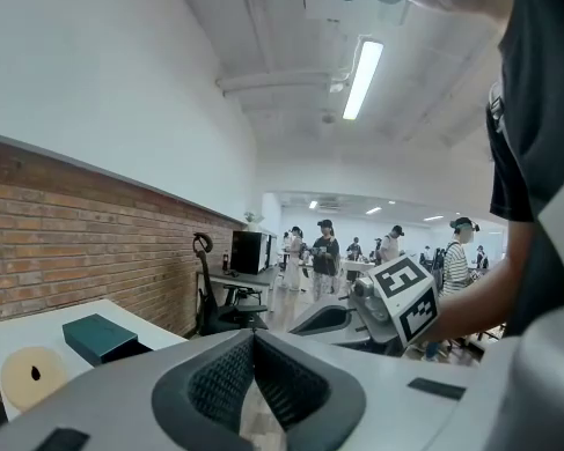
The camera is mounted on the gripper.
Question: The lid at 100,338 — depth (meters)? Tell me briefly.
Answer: 0.29 m, roughly.

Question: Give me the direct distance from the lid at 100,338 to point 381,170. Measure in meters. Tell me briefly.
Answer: Approximately 4.03 m.

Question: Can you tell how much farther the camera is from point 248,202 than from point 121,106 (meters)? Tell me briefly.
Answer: Point 248,202 sits 2.50 m further back.

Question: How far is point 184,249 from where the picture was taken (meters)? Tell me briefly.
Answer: Looks like 1.50 m.

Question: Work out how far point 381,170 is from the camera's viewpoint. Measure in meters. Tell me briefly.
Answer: The camera is 3.18 m from point 381,170.

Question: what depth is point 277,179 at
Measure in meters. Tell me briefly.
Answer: Close to 3.35 m.

